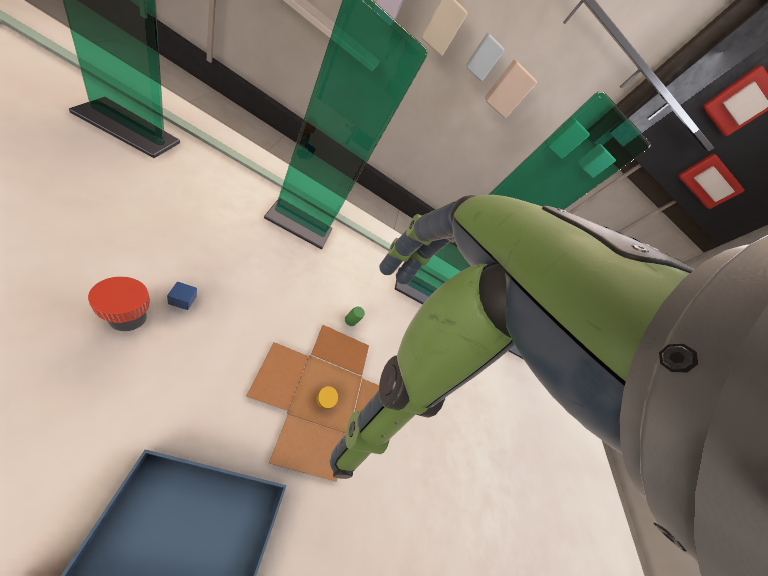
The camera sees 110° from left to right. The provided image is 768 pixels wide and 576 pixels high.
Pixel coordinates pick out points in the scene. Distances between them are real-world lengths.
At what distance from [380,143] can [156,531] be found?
8.361 feet

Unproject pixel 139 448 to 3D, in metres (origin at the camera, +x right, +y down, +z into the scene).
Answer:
(-0.375, 0.246, 0.415)

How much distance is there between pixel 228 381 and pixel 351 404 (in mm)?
259

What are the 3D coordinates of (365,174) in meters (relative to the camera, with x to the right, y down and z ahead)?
(-0.171, -1.046, 2.496)

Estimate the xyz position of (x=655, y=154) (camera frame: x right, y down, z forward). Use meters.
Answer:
(1.946, -0.957, 1.940)

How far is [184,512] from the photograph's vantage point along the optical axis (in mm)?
403

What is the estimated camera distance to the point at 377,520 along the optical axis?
0.530 m

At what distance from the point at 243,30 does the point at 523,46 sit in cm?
193.6

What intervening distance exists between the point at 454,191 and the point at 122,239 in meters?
2.469

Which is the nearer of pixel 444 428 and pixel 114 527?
pixel 114 527

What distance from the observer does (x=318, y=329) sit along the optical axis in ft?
2.202

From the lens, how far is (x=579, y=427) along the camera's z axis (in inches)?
40.41

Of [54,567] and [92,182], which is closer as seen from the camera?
[54,567]

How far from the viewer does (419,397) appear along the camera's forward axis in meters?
0.100

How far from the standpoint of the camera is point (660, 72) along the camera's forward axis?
1.672 metres

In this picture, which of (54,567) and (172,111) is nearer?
(54,567)

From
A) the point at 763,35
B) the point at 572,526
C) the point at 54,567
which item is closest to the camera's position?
the point at 54,567

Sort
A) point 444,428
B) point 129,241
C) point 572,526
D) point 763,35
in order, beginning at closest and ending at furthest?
point 129,241 → point 444,428 → point 572,526 → point 763,35

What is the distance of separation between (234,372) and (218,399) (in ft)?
0.174

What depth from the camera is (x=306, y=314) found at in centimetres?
67.5

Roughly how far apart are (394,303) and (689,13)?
2.432 m

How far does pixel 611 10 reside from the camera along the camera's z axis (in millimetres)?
1575

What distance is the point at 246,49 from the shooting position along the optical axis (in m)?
2.017
